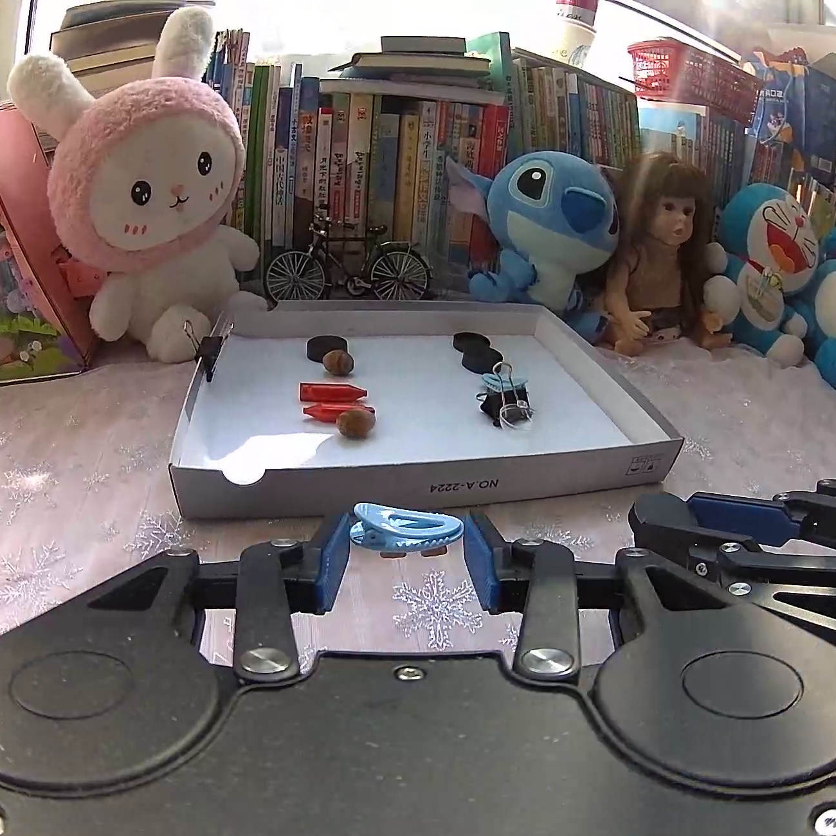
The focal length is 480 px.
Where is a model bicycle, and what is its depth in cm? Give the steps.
Location: (392, 271)
Opposite edges: (277, 255), (419, 254)
Apparent span = sqrt((419 - 277)**2 + (255 - 254)**2) = 142 px
Real span ~ 15.3 cm
Depth = focal length * real span / apparent span = 480 * 15.3 / 142 = 51.7 cm
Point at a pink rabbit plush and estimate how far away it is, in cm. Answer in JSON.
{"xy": [149, 158], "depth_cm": 26.3}
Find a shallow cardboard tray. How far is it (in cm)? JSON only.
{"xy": [592, 454], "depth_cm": 25.6}
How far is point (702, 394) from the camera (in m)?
0.404
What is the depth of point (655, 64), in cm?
50.6
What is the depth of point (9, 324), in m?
0.297
